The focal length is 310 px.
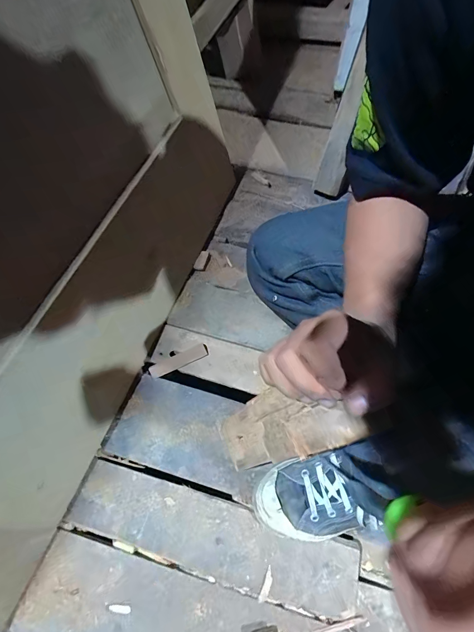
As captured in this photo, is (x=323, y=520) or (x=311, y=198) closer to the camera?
(x=323, y=520)

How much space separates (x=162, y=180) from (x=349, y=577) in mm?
608

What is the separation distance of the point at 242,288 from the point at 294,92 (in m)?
0.596

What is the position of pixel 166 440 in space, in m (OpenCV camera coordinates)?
(-0.107, 0.189, 0.476)

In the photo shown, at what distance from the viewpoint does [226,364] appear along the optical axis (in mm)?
527

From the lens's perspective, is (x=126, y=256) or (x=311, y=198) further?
(x=311, y=198)

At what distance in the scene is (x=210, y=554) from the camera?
0.414m

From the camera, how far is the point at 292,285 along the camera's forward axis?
0.426m

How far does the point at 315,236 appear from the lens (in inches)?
16.70

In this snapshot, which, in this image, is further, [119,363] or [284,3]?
[284,3]

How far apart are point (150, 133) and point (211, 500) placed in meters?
0.529

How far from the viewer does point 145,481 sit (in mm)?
451

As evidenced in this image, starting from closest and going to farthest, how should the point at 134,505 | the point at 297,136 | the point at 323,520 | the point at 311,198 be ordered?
the point at 323,520, the point at 134,505, the point at 311,198, the point at 297,136

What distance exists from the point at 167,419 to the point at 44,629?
10.74 inches

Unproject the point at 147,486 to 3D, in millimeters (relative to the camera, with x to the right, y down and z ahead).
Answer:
(-128, 245, 448)

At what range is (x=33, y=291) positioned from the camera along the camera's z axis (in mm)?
643

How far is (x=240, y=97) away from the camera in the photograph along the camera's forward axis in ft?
2.805

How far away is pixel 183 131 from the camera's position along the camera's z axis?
48.3 cm

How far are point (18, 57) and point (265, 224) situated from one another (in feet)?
1.056

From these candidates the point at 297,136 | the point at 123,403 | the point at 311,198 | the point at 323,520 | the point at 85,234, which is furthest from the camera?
the point at 297,136

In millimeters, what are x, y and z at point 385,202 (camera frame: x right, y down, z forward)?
(166, -127, 350)

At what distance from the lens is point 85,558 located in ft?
1.343

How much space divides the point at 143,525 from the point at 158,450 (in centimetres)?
9.6
